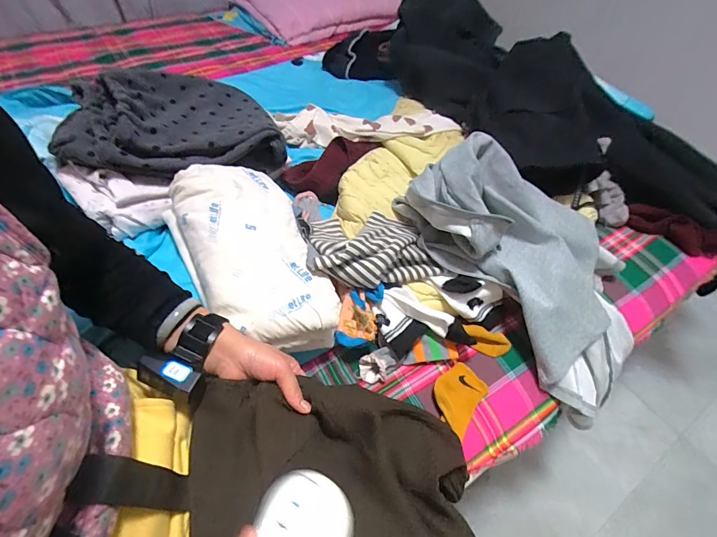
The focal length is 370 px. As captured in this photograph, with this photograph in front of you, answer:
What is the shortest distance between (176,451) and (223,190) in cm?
35.2

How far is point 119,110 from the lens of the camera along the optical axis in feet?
1.797

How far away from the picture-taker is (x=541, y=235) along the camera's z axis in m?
0.585

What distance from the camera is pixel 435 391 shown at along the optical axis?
520 millimetres

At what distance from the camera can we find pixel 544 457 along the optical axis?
954mm

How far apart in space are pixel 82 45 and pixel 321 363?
1458mm

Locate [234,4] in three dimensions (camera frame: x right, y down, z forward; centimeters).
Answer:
(-53.1, -113.2, 157.9)

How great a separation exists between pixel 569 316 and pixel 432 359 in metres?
0.210

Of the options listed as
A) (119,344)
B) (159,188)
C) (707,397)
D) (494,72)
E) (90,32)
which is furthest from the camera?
(90,32)

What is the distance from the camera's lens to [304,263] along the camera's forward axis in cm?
52.1

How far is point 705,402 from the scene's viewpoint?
1106 mm

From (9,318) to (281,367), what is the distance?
0.264 metres

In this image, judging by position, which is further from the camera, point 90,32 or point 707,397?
point 90,32

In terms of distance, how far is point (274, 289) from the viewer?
1.591 ft

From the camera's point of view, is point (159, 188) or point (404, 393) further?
point (159, 188)

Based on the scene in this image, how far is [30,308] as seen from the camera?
0.648 feet

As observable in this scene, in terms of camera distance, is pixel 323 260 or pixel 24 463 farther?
pixel 323 260

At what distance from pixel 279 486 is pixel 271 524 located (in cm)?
2.6

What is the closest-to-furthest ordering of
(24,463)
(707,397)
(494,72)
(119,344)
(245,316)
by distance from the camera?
(24,463) → (119,344) → (245,316) → (494,72) → (707,397)

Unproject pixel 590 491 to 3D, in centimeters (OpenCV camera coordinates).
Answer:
(58.4, 56.3, 93.1)

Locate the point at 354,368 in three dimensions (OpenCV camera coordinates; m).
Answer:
(-0.006, 0.152, 0.560)

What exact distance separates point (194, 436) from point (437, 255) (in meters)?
0.409

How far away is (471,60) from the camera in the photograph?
0.906 meters
